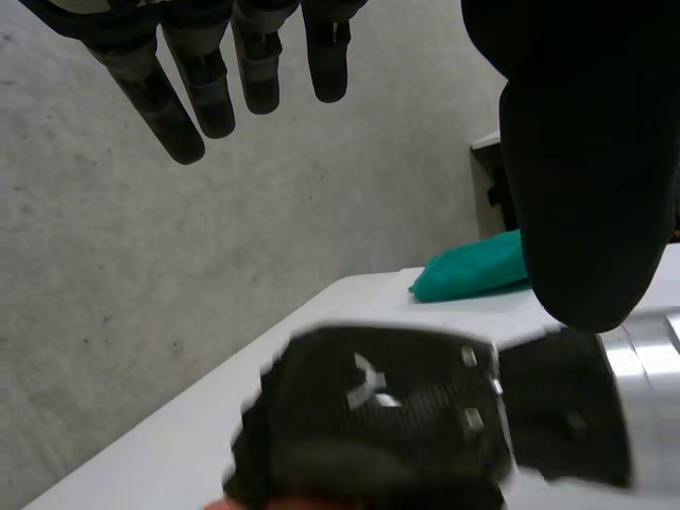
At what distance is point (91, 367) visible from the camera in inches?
24.03

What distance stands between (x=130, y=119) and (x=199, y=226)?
0.207 metres

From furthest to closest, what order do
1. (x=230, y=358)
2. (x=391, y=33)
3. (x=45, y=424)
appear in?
1. (x=391, y=33)
2. (x=230, y=358)
3. (x=45, y=424)

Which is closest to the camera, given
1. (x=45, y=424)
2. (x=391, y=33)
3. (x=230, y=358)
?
(x=45, y=424)

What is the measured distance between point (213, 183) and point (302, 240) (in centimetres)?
24.3

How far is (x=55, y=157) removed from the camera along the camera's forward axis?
0.597 m

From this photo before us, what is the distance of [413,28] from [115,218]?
3.908ft

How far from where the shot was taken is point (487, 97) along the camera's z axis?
1830mm

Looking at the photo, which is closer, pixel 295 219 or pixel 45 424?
pixel 45 424

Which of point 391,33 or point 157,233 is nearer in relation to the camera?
point 157,233

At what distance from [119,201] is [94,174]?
0.052 m

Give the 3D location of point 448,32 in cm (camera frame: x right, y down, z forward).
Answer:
(41.5, -87.1, 159.3)

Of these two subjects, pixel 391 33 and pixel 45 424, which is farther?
pixel 391 33

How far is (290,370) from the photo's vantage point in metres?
0.182

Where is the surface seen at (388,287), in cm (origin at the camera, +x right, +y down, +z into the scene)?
(9.6, 5.9, 84.7)

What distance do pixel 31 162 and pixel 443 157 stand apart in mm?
1224

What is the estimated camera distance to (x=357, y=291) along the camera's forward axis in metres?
0.890

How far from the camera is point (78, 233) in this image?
61.1cm

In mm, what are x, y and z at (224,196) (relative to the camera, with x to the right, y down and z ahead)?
(-224, -120, 802)

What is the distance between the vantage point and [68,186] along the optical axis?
0.607 m

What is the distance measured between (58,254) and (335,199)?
609mm

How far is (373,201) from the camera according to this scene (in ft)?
3.784

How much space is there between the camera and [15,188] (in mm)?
560
